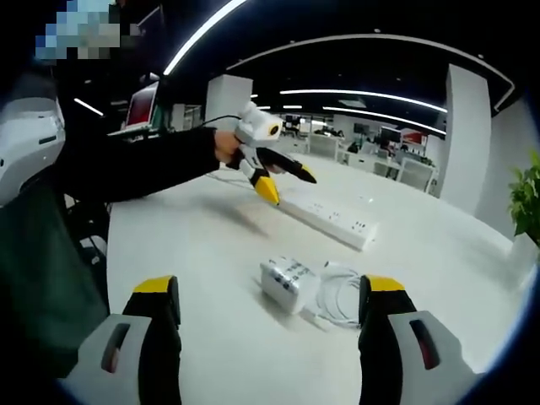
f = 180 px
Depth reading at the surface at (x=351, y=125)? A rough figure will do.
Answer:
Approximately 4.7 m
Is the white charger at (x=289, y=283) more distant from the camera than 0.056 m?
Answer:
Yes
Which is the closer of the two, the surface at (x=394, y=109) or the surface at (x=171, y=308)?
Answer:
The surface at (x=171, y=308)
depth check: the surface at (x=121, y=261) vs the surface at (x=221, y=83), which is farther
Answer:
The surface at (x=221, y=83)
depth of the surface at (x=244, y=60)
A rough figure will do.
Answer:
Approximately 3.3 m
From the viewpoint of this shot, is the surface at (x=278, y=296) under 0.3 m away?
Answer:
Yes
